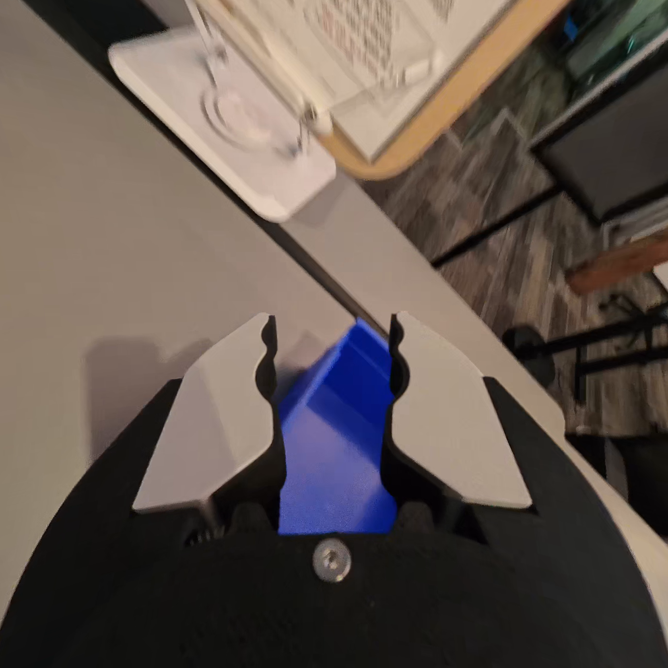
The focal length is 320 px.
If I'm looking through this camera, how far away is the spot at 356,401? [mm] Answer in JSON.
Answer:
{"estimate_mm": 333}
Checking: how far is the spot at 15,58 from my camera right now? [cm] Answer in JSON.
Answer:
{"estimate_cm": 27.9}
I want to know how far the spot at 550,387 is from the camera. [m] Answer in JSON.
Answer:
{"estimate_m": 1.946}
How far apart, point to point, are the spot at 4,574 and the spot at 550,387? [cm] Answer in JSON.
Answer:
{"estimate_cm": 231.5}
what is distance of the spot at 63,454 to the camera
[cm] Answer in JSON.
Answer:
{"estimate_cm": 22.0}
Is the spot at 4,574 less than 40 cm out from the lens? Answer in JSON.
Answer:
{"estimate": true}
